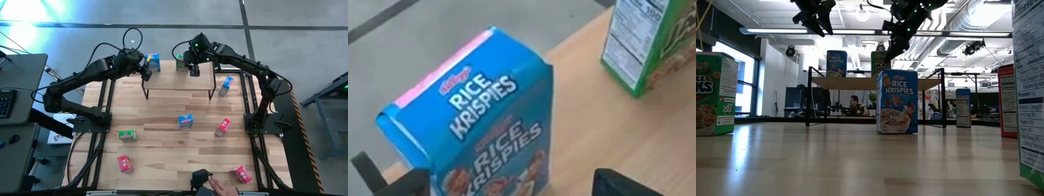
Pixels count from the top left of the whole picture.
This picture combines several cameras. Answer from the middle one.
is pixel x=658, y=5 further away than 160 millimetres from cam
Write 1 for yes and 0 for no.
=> 1
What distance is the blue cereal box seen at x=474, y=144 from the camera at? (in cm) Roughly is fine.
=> 17 centimetres
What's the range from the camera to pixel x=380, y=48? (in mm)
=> 1763 millimetres
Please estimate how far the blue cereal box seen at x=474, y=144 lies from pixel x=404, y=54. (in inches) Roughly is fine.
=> 65 inches
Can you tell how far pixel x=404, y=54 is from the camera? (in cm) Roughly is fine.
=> 173 centimetres
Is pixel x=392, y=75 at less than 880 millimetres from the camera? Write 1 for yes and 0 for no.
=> 0
